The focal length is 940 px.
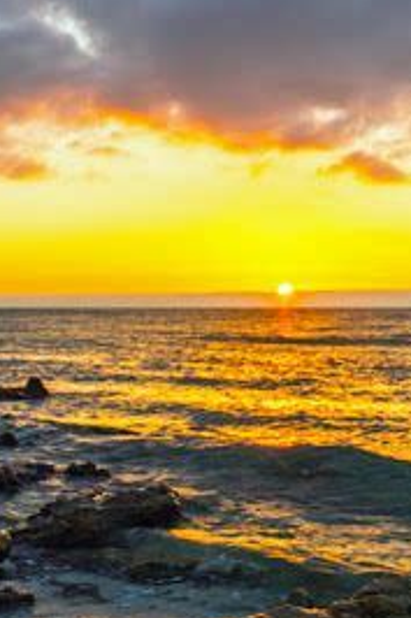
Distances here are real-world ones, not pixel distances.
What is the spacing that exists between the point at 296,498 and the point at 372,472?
116 inches

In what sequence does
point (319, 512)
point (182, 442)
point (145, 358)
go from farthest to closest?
point (145, 358) > point (182, 442) > point (319, 512)

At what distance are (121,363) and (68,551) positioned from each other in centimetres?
4735

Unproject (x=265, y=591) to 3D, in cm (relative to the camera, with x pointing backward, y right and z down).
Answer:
(-1437, 91, 424)

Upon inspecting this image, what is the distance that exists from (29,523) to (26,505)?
3438 millimetres

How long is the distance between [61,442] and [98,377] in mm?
23727

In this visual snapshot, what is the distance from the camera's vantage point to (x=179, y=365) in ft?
201

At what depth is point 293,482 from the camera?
75.6 ft

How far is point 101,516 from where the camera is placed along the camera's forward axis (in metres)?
17.4

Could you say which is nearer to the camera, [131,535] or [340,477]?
[131,535]

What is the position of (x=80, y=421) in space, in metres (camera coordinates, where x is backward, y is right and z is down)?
(-35.51, -4.70, 4.24)

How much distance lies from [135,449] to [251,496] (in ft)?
25.4

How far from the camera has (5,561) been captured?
51.6 ft

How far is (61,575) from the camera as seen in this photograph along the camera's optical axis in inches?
600

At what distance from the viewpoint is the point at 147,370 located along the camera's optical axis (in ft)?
189

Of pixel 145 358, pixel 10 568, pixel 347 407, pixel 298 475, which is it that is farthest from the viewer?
pixel 145 358

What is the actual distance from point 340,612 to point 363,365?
51.2 meters

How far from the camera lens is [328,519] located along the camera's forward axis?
19.3m

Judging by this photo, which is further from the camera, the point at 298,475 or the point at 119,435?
the point at 119,435

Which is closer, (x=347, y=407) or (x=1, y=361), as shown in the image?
(x=347, y=407)

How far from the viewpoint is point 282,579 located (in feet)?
48.1

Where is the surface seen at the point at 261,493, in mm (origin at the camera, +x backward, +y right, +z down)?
(-22035, 1295, 4288)

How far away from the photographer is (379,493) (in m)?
21.4
